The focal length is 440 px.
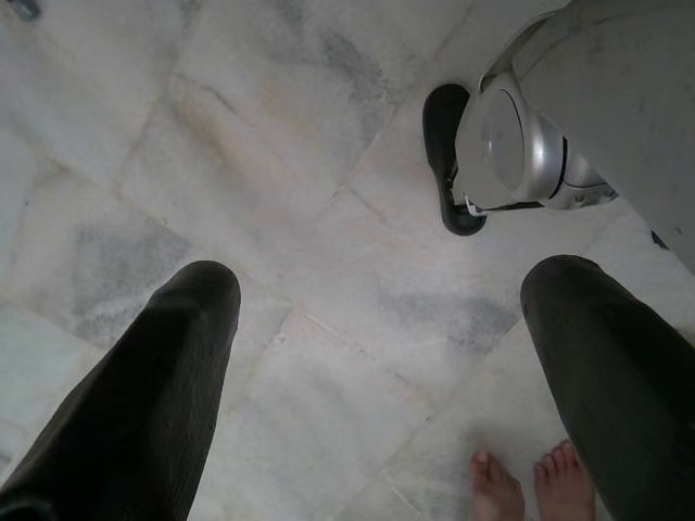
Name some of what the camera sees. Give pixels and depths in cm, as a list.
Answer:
- floor (272, 163): 59.2 cm

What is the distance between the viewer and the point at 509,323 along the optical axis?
2.037ft

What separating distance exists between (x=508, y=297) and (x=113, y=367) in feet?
1.988

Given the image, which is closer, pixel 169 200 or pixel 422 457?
pixel 169 200

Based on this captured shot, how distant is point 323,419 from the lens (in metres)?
0.688

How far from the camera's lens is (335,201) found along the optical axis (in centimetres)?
59.9

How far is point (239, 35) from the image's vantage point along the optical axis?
0.554m

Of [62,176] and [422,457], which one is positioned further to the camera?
[422,457]

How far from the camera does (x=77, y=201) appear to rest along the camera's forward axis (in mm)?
633

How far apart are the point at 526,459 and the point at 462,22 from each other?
63.2 cm

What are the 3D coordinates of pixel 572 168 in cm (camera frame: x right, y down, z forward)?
(11.3, -4.6, 22.1)

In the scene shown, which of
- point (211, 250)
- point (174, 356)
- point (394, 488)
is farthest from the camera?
point (394, 488)

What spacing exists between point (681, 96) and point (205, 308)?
0.134m

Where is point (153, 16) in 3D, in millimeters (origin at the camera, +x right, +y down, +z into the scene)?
(-251, -311, 558)

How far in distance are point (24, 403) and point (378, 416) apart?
60.0cm

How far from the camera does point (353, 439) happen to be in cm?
69.1

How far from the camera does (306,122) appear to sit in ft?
1.885

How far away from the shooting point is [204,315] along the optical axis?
7.9 centimetres
